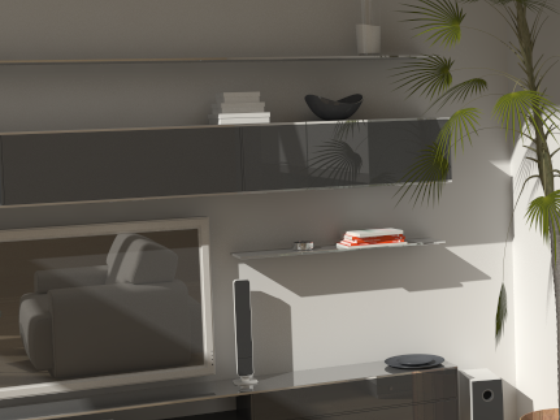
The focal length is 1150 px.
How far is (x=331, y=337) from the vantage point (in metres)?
5.65

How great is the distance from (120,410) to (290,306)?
97 centimetres

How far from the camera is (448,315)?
581 cm

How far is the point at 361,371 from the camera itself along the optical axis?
5519mm

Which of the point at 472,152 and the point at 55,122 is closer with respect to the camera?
the point at 55,122

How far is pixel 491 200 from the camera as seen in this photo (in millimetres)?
5841

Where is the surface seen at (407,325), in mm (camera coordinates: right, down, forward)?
(639, 580, 5756)

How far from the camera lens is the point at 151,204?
17.6 feet

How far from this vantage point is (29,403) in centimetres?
525

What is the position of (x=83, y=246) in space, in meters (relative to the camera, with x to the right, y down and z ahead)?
(-0.86, 0.16, 5.20)

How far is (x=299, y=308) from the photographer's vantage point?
5.59m

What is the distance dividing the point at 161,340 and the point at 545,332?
186 cm

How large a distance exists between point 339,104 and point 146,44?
92 cm

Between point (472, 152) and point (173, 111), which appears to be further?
point (472, 152)

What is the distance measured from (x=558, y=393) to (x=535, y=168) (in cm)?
110

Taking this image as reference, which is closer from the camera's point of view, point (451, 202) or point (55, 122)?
point (55, 122)

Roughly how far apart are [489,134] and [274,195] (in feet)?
3.84

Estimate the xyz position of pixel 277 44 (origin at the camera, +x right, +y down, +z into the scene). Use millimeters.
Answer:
(-10, -782, 5475)

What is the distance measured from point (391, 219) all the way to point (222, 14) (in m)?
1.29

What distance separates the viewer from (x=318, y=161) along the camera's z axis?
5254 mm

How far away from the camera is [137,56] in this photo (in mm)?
5303
